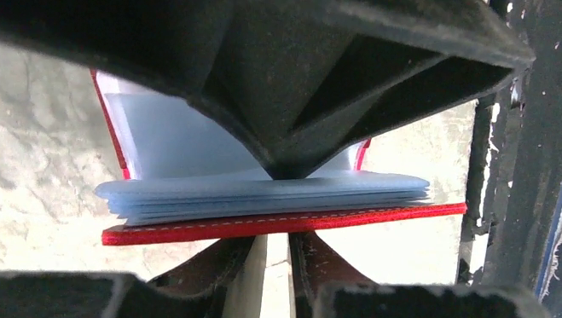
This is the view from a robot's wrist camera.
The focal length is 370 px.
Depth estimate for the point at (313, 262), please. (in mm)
84

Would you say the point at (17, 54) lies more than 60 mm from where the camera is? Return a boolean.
true

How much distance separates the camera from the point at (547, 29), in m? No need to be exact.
0.18

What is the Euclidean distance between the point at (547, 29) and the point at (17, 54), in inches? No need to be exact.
9

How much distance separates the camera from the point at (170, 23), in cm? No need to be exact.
5

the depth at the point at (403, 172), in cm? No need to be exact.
19

